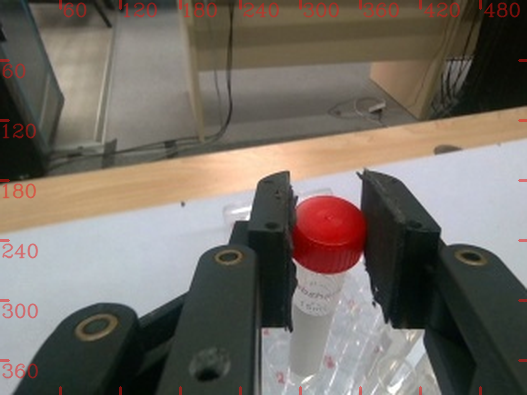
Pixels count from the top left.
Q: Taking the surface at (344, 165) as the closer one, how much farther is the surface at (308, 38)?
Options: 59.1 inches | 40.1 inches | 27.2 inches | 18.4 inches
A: 40.1 inches
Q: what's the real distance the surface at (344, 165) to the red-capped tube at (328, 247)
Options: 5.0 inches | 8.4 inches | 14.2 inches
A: 14.2 inches
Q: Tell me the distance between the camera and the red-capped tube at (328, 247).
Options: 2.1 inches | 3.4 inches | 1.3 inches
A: 3.4 inches
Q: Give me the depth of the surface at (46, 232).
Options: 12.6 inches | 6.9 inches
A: 12.6 inches
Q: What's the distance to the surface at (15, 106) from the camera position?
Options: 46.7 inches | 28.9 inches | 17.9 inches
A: 46.7 inches
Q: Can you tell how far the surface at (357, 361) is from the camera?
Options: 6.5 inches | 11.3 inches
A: 6.5 inches
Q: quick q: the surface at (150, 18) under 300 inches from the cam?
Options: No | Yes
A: Yes
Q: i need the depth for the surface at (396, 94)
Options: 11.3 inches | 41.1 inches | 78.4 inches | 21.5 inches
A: 78.4 inches
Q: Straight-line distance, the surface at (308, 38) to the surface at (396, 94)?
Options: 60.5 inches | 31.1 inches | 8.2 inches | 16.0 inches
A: 31.1 inches
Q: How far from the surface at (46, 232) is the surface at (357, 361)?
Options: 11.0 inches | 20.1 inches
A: 11.0 inches
